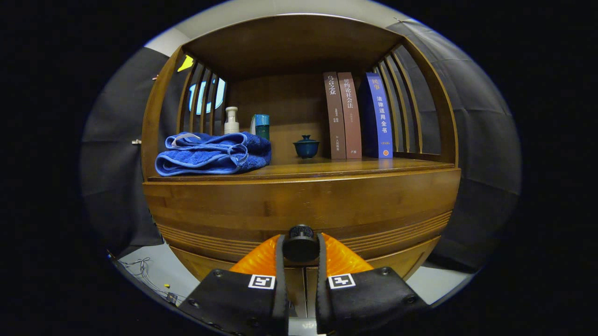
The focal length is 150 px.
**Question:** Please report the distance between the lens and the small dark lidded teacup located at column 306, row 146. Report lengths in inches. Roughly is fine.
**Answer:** 15

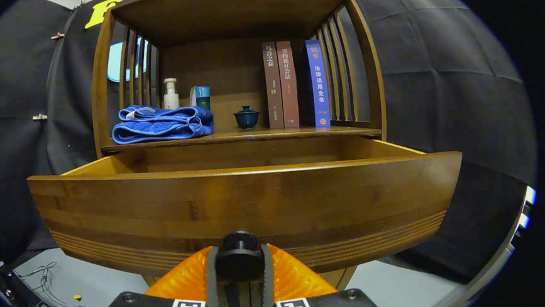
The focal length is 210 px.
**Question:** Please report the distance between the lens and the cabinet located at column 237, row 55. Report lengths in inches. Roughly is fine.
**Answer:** 24

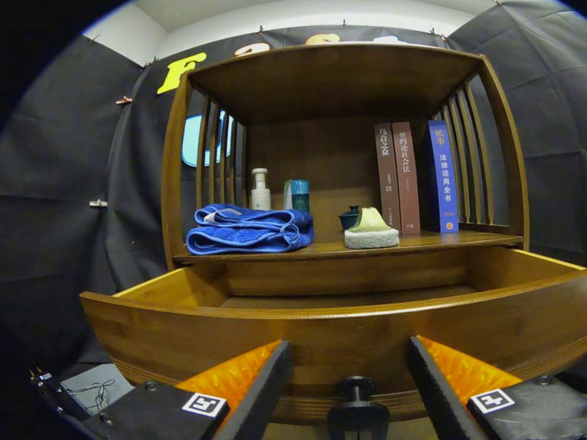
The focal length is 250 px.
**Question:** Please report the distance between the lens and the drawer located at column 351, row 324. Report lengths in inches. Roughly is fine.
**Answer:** 5

